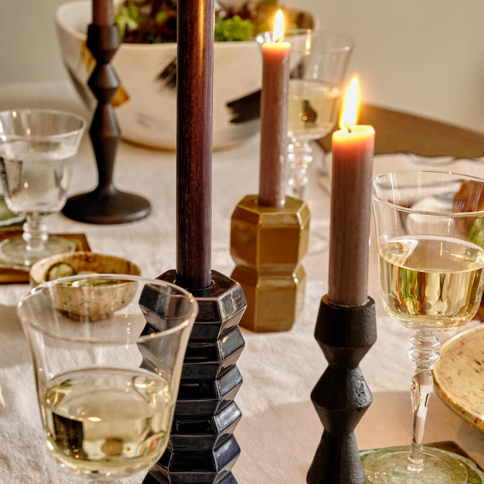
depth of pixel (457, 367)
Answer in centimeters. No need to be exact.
The camera is 78 centimeters from pixel (457, 367).
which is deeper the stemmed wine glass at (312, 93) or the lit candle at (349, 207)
Probably the stemmed wine glass.
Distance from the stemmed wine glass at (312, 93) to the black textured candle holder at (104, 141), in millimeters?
Just about 192 millimeters.
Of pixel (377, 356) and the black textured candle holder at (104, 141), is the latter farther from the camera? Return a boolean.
True
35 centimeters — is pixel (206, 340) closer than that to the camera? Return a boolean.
False
